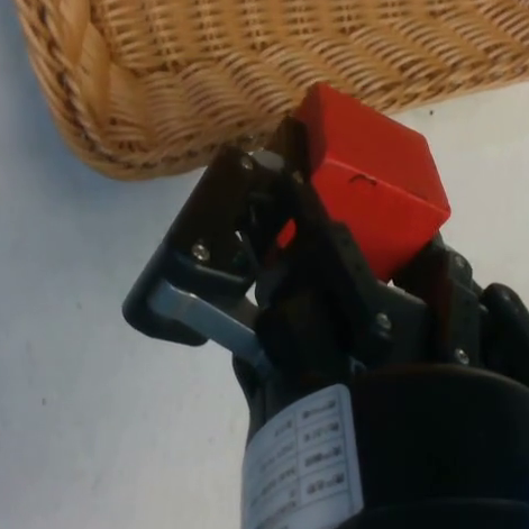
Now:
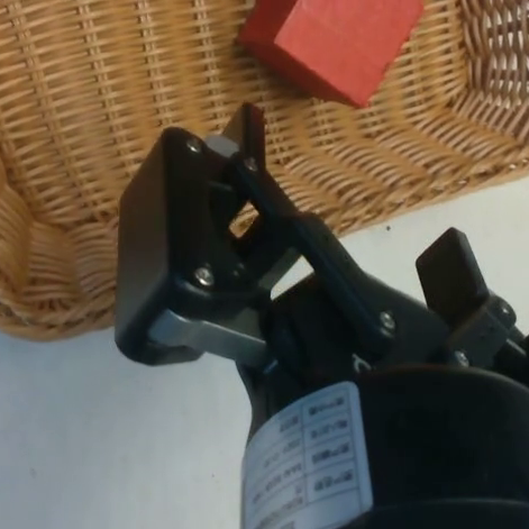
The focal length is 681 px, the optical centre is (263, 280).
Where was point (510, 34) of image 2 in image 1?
out of view
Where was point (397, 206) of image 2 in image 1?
[456, 86]
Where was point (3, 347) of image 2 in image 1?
[65, 185]
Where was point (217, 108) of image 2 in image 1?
out of view
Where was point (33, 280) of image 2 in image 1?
[113, 120]
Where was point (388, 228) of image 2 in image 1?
[431, 112]
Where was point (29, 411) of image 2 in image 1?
[83, 249]
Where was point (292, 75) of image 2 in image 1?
out of view
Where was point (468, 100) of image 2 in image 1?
out of view
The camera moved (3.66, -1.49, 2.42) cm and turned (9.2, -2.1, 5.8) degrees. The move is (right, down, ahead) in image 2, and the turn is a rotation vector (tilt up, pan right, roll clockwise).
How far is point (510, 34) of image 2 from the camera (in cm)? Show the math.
Same point in image 1: out of view, so can't triangulate
Estimated depth ≈ 34.3 cm
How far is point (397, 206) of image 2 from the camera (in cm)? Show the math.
Same point in image 1: (456, 86)
Lens distortion: small
Corrected for the turn = (456, 86) rotated by (-9.2, 2.1, -5.8) degrees = (461, 179)
Parallax in x = 461 − 397 = 64 px
Pixels from centre = 461 − 263 = 198 px
Depth = (focal length × move right − pixels from centre × move ahead) / parallax = (681 × 3.66 − 198 × 2.42) / 64 = (2492.46 − 479.16) / 64 = 2013.3 / 64 = 31.5 cm
